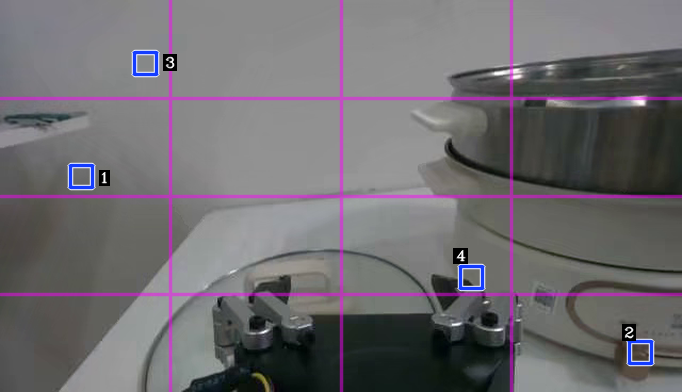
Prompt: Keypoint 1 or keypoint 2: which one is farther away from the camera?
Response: keypoint 1

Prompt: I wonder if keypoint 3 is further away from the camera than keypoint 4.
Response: yes

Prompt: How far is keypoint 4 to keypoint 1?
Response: around 75.4 cm

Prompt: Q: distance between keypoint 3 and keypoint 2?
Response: around 76.6 cm

